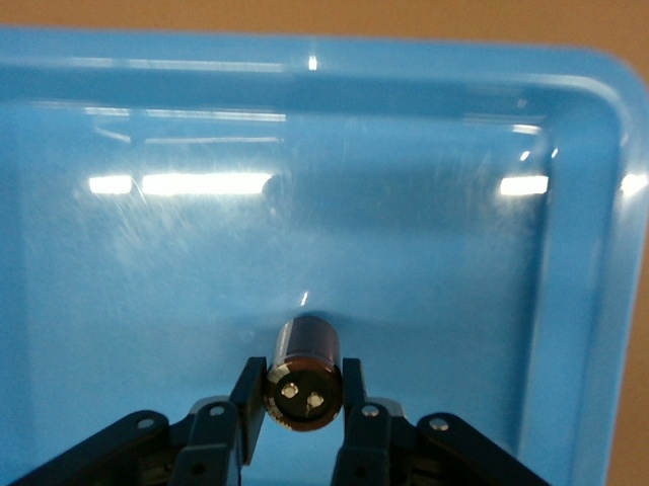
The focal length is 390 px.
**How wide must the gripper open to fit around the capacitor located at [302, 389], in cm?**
Best guess: 2.7 cm.

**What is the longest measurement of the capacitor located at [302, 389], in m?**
0.050 m.

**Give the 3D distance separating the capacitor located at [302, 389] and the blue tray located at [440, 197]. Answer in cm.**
The distance is about 10.6 cm.

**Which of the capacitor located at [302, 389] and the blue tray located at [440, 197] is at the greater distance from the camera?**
The blue tray lies farther out.

